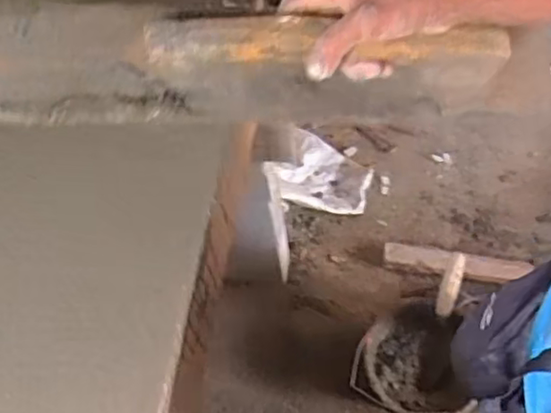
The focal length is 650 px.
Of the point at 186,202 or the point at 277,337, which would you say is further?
the point at 277,337

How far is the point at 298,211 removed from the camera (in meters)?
1.604

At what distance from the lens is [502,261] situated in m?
1.459

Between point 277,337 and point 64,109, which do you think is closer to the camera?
point 64,109

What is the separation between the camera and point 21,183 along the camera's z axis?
0.654 m

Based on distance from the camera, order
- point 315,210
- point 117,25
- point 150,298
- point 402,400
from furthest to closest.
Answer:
1. point 315,210
2. point 402,400
3. point 150,298
4. point 117,25

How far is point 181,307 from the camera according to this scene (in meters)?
0.598

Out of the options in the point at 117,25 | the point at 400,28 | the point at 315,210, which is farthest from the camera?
the point at 315,210

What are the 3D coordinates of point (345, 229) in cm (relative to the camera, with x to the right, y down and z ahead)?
(17.5, 5.8, 159.2)

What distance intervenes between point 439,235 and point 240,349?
0.549 metres

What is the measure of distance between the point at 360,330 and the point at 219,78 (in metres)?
1.025

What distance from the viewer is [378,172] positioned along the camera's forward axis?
1629mm

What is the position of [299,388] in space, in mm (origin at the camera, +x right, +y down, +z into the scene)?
(55, 398, 1419)

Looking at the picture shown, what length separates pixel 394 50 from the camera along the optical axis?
534mm

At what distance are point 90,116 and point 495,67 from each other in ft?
1.167

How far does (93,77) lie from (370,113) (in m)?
0.234

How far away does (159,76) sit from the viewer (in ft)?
1.765

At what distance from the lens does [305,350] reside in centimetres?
145.1

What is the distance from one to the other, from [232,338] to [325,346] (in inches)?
8.21

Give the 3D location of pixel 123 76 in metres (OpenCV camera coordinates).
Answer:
(-0.121, -0.104, 0.534)

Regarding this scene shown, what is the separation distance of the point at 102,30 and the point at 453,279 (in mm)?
932

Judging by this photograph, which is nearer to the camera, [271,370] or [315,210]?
[271,370]

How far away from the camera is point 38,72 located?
0.522m
